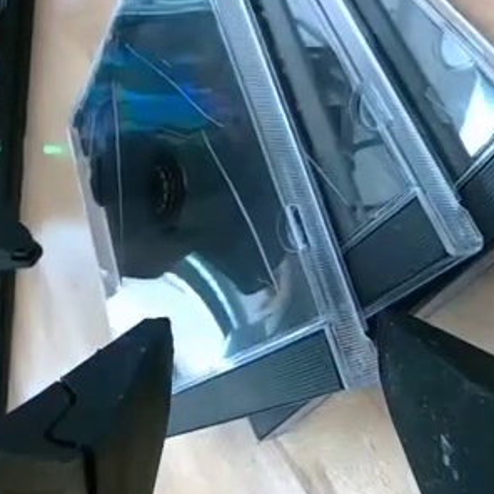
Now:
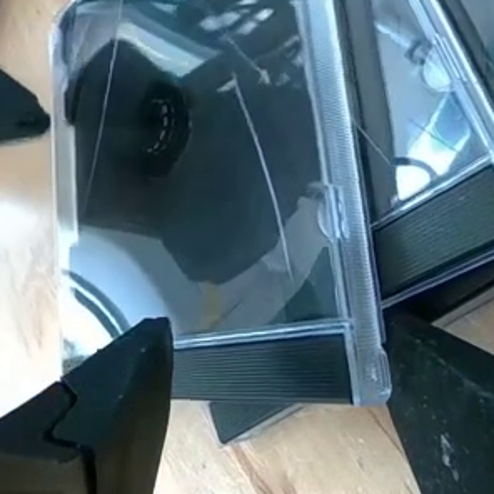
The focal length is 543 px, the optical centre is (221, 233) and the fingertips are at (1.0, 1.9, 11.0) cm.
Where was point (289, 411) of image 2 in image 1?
[311, 406]
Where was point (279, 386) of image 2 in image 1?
[290, 384]
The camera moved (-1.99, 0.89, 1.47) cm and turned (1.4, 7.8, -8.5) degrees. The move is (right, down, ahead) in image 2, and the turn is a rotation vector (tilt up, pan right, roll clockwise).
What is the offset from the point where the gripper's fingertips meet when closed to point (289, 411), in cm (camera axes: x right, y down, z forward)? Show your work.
In image 1: (311, 406)
Lens distortion: small
With the camera's turn undone = (311, 406) rotated by (-1.4, -7.8, 8.5) degrees = (210, 425)
Parallax in x = 210 - 289 = -79 px
Pixels from centre = 210 - 221 = -11 px
Depth = (focal length × move right - pixels from centre × move ahead) / parallax = (543 × (-1.99) - (-11) × 1.47) / (-79) = (-1080.57 - (-16.17)) / (-79) = -1064.4 / (-79) = 13.5 cm
Right of the camera = (x - centre x) × depth / focal length = (289 - 221) × 13.5 / 543 = 1.7 cm
Down from the camera = (y - centre y) × depth / focal length = (411 - 233) × 13.5 / 543 = 4.4 cm
Offset = (right, down, depth) - fingertips = (1.7, 4.4, 13.5) - (1.0, 1.9, 11.0) = (0.7, 2.5, 2.5) cm
Would closing now pinch that exact spot? no
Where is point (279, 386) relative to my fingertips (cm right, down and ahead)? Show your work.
In image 1: (290, 384)
Lens distortion: small
With the camera's turn undone = (290, 384) rotated by (-1.4, -7.8, 8.5) degrees = (192, 401)
Parallax in x = 192 - 279 = -87 px
Pixels from centre = 192 - 221 = -29 px
Depth = (focal length × move right - pixels from centre × move ahead) / parallax = (543 × (-1.99) - (-29) × 1.47) / (-87) = (-1080.57 - (-42.63)) / (-87) = -1037.94 / (-87) = 11.9 cm
Right of the camera = (x - centre x) × depth / focal length = (279 - 221) × 11.9 / 543 = 1.3 cm
Down from the camera = (y - centre y) × depth / focal length = (386 - 233) × 11.9 / 543 = 3.4 cm
Offset = (right, down, depth) - fingertips = (1.3, 3.4, 11.9) - (1.0, 1.9, 11.0) = (0.3, 1.5, 0.9) cm
Would closing now pinch that exact spot? maybe
